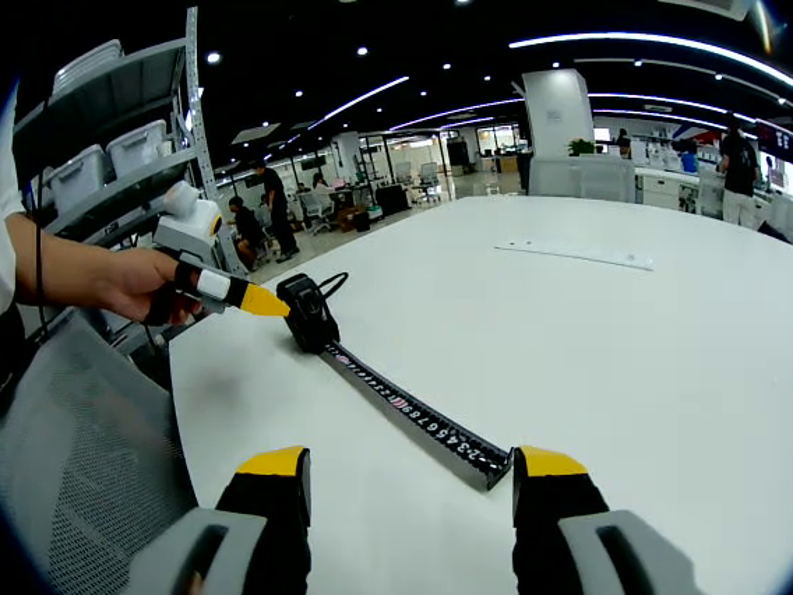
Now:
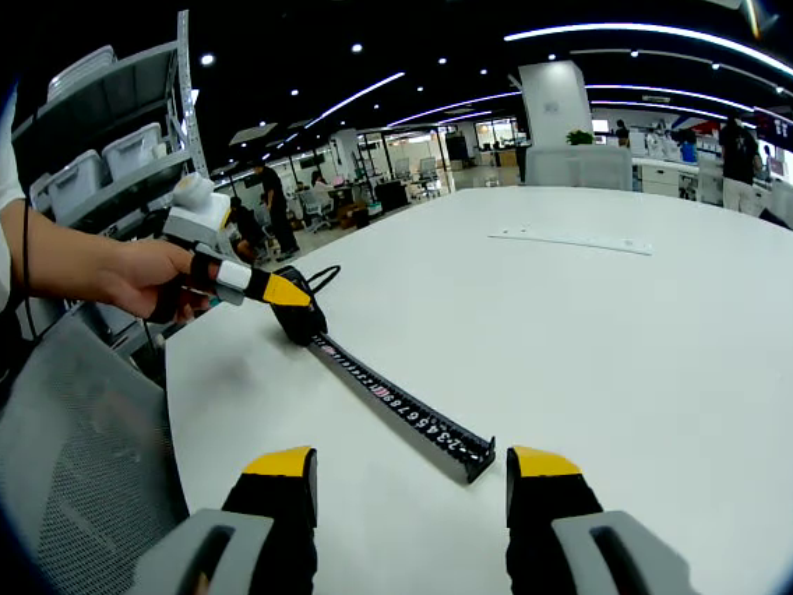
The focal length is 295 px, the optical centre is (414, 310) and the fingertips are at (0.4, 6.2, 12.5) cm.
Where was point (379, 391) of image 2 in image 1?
[397, 402]
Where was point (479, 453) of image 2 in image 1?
[497, 462]
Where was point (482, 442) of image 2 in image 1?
[501, 452]
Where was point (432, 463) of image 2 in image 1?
[451, 471]
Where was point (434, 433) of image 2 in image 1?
[454, 444]
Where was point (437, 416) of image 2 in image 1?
[456, 428]
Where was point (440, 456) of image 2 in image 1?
[460, 465]
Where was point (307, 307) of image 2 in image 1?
[318, 316]
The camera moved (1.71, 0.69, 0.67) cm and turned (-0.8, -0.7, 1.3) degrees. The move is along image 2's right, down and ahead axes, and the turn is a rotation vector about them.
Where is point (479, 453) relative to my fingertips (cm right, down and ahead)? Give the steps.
In image 1: (497, 462)
Lens distortion: too large to triangulate
Depth ≈ 15.3 cm
Right of the camera ≈ 3.7 cm
Down from the camera ≈ 8.2 cm
Offset = (right, down, depth) - fingertips = (3.7, 8.2, 15.3) - (0.4, 6.2, 12.5) = (3.3, 2.0, 2.8) cm
Between the fingers? no
